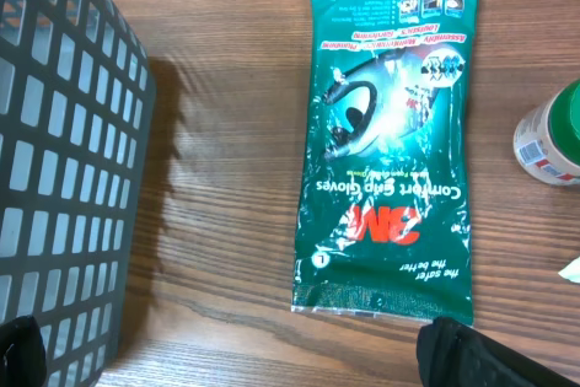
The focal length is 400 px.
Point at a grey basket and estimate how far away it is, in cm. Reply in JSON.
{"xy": [3, 105], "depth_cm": 19.7}
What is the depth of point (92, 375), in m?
0.34
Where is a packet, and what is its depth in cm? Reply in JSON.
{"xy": [385, 219], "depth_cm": 33.1}
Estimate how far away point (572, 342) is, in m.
0.30
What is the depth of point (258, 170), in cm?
38.0
